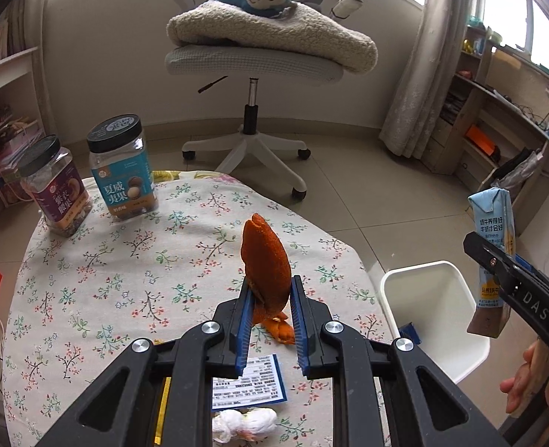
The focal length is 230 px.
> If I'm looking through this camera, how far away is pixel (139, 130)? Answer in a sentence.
In this image, the depth of pixel (139, 130) is roughly 282 mm.
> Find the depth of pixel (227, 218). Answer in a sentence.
From where the picture was taken, pixel (227, 218) is about 373 mm away.
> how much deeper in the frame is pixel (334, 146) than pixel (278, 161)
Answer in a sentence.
Pixel (334, 146) is farther from the camera than pixel (278, 161) by 416 mm.
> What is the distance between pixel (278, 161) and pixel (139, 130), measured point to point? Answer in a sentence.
The vector from pixel (278, 161) to pixel (139, 130) has a length of 576 mm.
